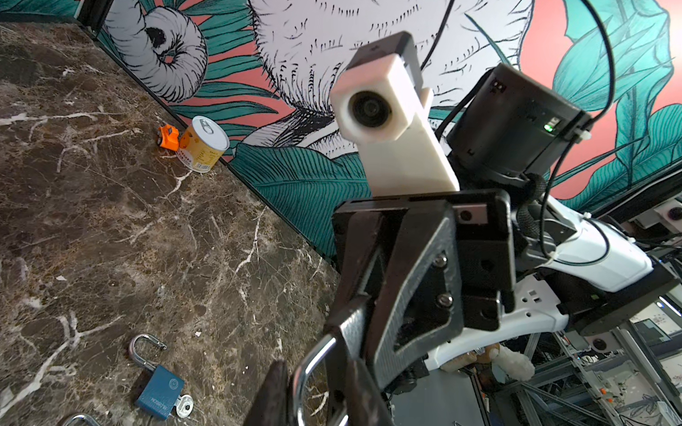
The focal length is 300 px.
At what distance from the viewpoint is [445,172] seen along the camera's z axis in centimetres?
17.0

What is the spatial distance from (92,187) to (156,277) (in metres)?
0.139

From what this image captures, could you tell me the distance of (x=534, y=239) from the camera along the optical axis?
0.255 meters

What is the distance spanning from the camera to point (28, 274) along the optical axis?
0.886ft

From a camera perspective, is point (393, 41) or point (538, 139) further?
point (538, 139)

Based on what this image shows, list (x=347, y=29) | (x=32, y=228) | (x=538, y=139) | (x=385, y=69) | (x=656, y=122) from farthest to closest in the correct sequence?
1. (x=656, y=122)
2. (x=347, y=29)
3. (x=32, y=228)
4. (x=538, y=139)
5. (x=385, y=69)

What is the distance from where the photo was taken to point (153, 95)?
0.574 metres

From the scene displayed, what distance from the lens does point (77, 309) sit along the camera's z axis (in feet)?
0.945

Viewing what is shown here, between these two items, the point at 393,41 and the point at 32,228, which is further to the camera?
the point at 32,228

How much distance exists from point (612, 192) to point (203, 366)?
0.827 meters

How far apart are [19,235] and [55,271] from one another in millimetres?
48

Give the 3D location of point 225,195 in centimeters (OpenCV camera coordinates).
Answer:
(-22.4, -3.2, 56.0)

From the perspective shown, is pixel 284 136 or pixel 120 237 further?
pixel 284 136

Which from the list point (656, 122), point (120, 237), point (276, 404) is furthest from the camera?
point (656, 122)

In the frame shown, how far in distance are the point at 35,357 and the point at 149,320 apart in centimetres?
10.1

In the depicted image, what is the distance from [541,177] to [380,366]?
0.598 feet

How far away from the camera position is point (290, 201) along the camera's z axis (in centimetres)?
73.7

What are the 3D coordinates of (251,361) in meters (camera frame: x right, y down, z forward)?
(-0.124, 0.190, 0.413)

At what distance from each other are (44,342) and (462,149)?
1.276ft

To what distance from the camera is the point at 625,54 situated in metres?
0.560

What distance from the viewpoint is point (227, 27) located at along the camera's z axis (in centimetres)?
56.9

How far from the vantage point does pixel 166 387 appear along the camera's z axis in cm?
30.3

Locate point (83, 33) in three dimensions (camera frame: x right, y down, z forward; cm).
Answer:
(-47.4, -30.9, 50.4)
